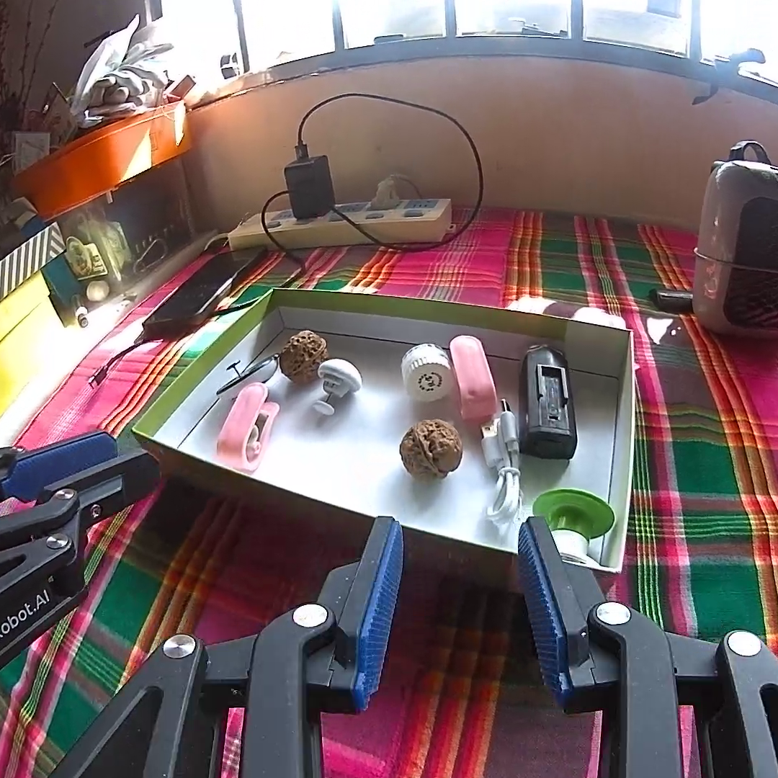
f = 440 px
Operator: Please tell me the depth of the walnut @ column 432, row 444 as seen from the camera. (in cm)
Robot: 19.4 centimetres.
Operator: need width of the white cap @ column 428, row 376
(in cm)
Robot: 2.6 centimetres.
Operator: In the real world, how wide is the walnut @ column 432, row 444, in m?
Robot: 0.028 metres.
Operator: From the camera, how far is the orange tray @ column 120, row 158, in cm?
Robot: 32.8 centimetres.
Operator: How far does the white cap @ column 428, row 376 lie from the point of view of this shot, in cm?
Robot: 23.3 centimetres.
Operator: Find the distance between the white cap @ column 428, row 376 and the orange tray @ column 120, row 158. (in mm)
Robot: 467 millimetres.
